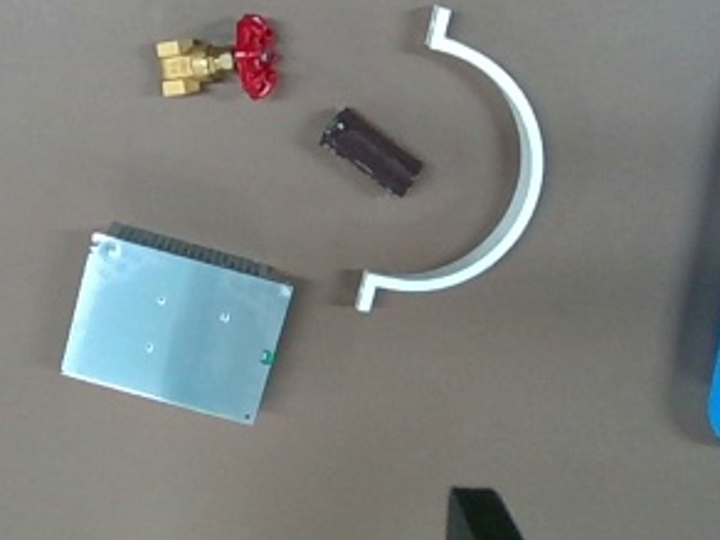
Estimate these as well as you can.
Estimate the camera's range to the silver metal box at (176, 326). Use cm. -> 60.8
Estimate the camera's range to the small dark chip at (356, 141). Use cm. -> 59.2
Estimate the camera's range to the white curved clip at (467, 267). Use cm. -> 60.7
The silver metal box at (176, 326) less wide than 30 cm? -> yes
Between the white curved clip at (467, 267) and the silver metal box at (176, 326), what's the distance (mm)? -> 189
